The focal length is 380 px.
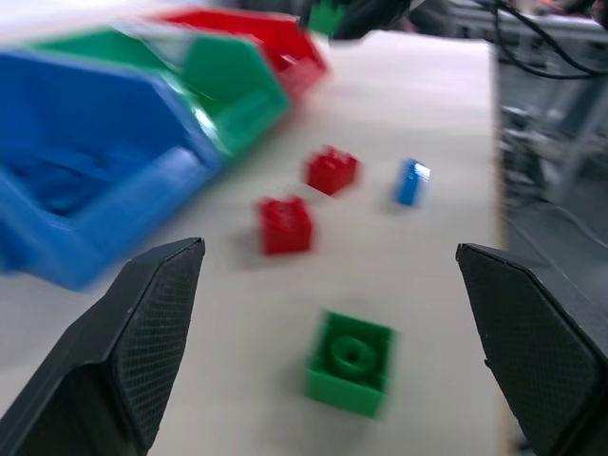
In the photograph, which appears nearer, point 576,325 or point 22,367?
point 576,325

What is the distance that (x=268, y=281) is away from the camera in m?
0.20

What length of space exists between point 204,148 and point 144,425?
0.19 metres

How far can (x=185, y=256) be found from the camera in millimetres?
87

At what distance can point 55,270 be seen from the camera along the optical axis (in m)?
0.16

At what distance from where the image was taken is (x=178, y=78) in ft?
1.19

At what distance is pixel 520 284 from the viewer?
0.246 feet

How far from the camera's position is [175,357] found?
0.08 metres

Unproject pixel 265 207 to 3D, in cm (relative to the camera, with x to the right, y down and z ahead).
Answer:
(-2.2, -1.3, 22.4)

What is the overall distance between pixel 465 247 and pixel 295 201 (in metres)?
0.14

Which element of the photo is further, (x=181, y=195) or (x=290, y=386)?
(x=181, y=195)

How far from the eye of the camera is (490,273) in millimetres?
87

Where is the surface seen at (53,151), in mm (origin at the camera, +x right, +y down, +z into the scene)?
(-186, -58, 277)

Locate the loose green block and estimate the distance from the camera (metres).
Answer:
(351, 364), 0.149 metres

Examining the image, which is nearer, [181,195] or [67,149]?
[181,195]

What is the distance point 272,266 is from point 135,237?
74 mm

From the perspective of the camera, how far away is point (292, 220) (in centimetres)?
22.0

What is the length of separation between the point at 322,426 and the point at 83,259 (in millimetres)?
123
